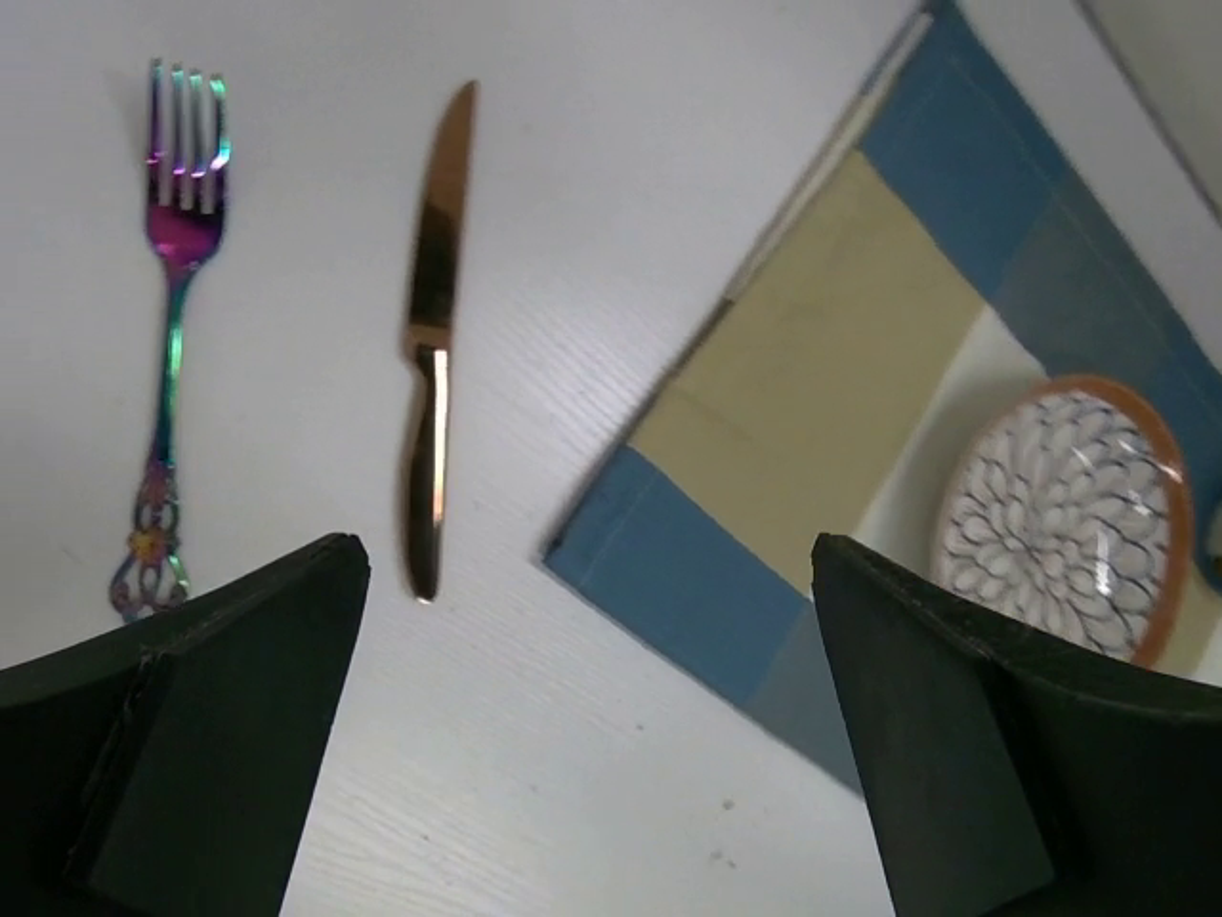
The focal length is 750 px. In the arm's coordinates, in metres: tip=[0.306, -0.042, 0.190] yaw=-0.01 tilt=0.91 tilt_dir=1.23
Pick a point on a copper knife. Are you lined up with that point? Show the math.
Copper knife: pixel (432, 363)
Where the gripper would land if lowered straight down: (440, 492)
Gap right in the image ≈ -0.003 m
Gap up in the image ≈ 0.054 m
Image right, in the arm's axes = (cos(yaw), sin(yaw)) = (cos(-0.01), sin(-0.01)) = (1.000, -0.010)
Image up, in the arm's axes = (-sin(yaw), cos(yaw)) = (0.010, 1.000)
Move = gap right × image right + gap up × image up = -0.003 × (1.000, -0.010) + 0.054 × (0.010, 1.000) = (-0.002, 0.054) m
New position = tip + move = (0.306, -0.042) + (-0.002, 0.054) = (0.304, 0.012) m
Length of the move = √((-0.002)² + 0.054²) = 0.054 m
Lined up (within 0.02 m)? 0.054 ≥ 0.02, so no
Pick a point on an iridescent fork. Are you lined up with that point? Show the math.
Iridescent fork: pixel (168, 325)
Where the gripper would land if lowered straight down: (440, 492)
Gap right in the image ≈ -0.099 m
Gap up in the image ≈ 0.066 m
Image right, in the arm's axes = (cos(yaw), sin(yaw)) = (cos(-0.01), sin(-0.01)) = (1.000, -0.010)
Image up, in the arm's axes = (-sin(yaw), cos(yaw)) = (0.010, 1.000)
Move = gap right × image right + gap up × image up = -0.099 × (1.000, -0.010) + 0.066 × (0.010, 1.000) = (-0.098, 0.067) m
New position = tip + move = (0.306, -0.042) + (-0.098, 0.067) = (0.208, 0.025) m
Length of the move = √((-0.098)² + 0.067²) = 0.119 m
Lined up (within 0.02 m)? 0.119 ≥ 0.02, so no
